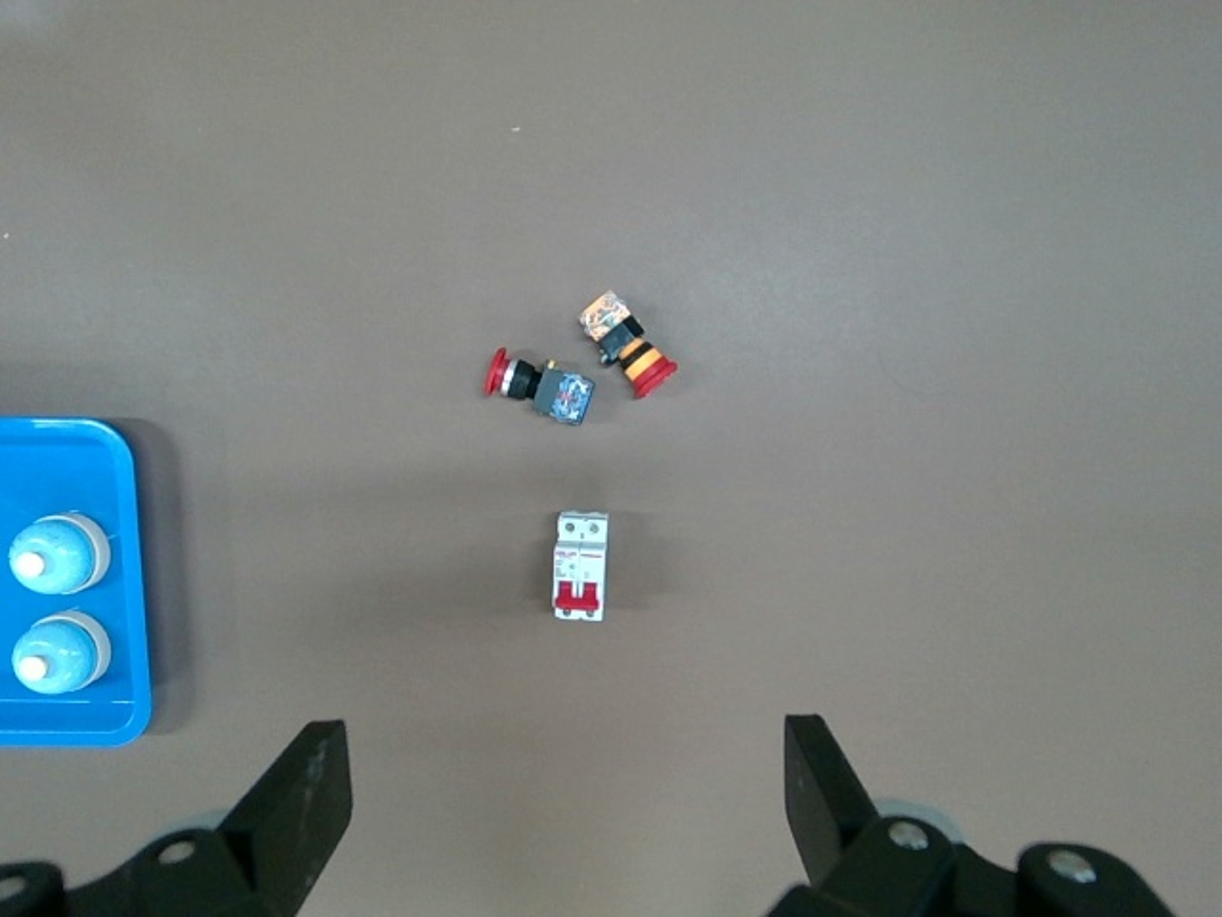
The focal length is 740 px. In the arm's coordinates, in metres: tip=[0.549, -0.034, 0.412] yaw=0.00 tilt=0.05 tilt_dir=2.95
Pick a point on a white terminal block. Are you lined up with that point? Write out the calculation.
White terminal block: pixel (579, 574)
Spot straight below the gripper: (623, 481)
Gap right in the picture ≈ -0.029 m
Gap up in the picture ≈ -0.057 m
Picture right, in the arm's axes = (cos(yaw), sin(yaw)) = (cos(0.00), sin(0.00)) = (1.000, 0.000)
Picture up, in the arm's axes = (-sin(yaw), cos(yaw)) = (0.000, 1.000)
Move = gap right · picture right + gap up · picture up = -0.029 · (1.000, 0.000) + (-0.057) · (0.000, 1.000) = (-0.029, -0.057) m
Target = tip + move = (0.549, -0.034) + (-0.029, -0.057) = (0.520, -0.091) m
Distance to move = √((-0.029)² + (-0.057)²) = 0.064 m
Lined up (within 0.02 m)? 0.064 ≥ 0.02, so no
